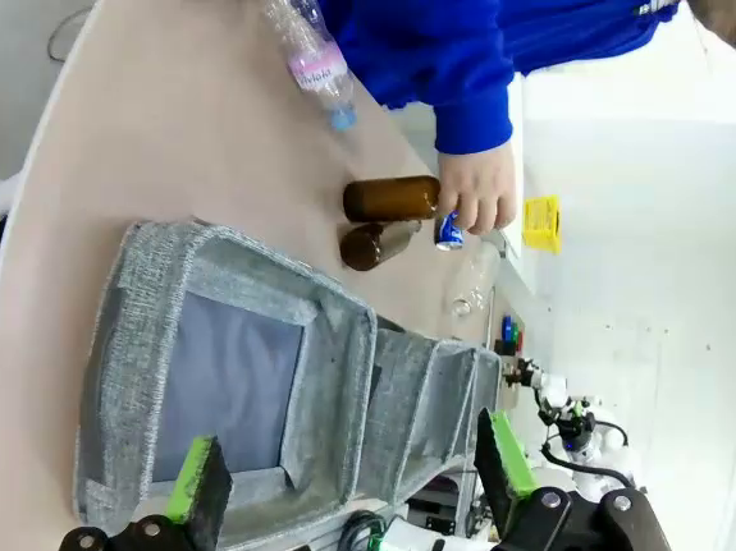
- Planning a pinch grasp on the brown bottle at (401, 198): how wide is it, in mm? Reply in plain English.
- 49 millimeters
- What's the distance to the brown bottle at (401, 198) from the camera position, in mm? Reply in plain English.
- Maybe 525 millimeters.
